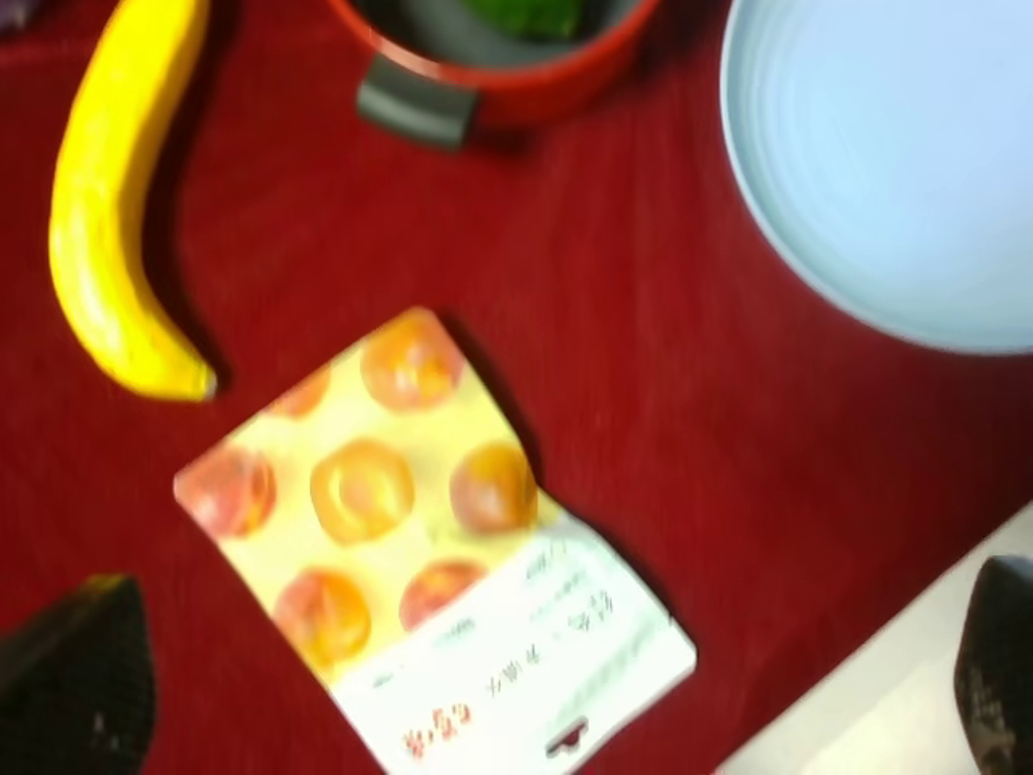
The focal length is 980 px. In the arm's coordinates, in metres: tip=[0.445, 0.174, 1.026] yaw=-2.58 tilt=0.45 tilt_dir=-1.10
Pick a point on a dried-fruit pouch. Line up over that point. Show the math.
Dried-fruit pouch: pixel (378, 509)
Spot straight below the gripper: (503, 495)
Gap right in the image ≈ -0.052 m
Gap up in the image ≈ -0.005 m
Image right, in the arm's axes = (cos(yaw), sin(yaw)) = (cos(-2.58), sin(-2.58)) = (-0.846, -0.533)
Image up, in the arm's axes = (-sin(yaw), cos(yaw)) = (0.533, -0.846)
Move = gap right × image right + gap up × image up = -0.052 × (-0.846, -0.533) + (-0.005) × (0.533, -0.846) = (0.041, 0.032) m
New position = tip + move = (0.445, 0.174) + (0.041, 0.032) = (0.486, 0.206) m
Length of the move = √(0.041² + 0.032²) = 0.052 m
Already lined up (within 0.02 m)? 0.052 ≥ 0.02, so no
